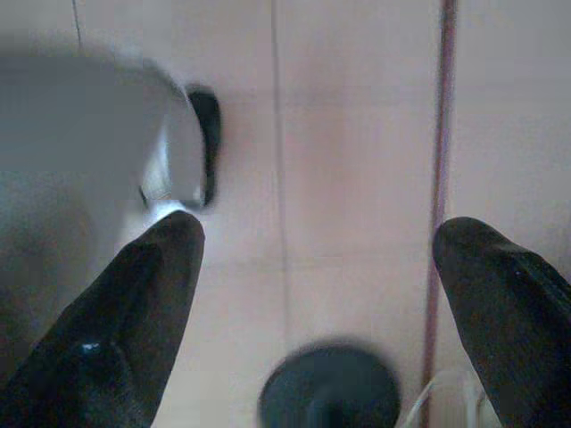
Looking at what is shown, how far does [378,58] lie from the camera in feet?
1.972

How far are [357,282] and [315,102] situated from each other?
343mm

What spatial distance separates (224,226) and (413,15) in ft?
1.561

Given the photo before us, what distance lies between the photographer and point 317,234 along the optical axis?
2.168ft

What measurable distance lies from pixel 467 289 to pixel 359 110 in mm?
572

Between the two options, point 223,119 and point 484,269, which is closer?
point 484,269

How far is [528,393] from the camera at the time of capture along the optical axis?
0.064 m

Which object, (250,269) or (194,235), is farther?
(250,269)

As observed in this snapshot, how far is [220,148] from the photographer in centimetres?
59.6

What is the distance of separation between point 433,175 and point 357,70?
236mm

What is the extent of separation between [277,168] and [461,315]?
1.785 ft

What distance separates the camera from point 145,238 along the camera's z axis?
0.261 ft

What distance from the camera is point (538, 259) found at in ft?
0.233

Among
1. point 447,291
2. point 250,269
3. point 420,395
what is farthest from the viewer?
point 420,395

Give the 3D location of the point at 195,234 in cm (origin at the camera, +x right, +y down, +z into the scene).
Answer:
(-2.3, 0.7, 9.5)

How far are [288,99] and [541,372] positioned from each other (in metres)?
0.574

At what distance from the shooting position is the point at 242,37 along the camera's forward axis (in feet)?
1.848

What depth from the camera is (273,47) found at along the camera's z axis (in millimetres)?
574

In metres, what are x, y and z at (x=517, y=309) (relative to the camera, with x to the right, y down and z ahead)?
(0.043, 0.019, 0.066)

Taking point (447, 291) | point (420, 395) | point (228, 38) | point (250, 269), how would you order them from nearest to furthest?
point (447, 291)
point (228, 38)
point (250, 269)
point (420, 395)

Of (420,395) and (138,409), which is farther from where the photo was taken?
(420,395)

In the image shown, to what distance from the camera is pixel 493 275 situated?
7.2cm

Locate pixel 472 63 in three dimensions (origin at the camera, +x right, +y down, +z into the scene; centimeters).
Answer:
(33.3, -25.4, 62.6)
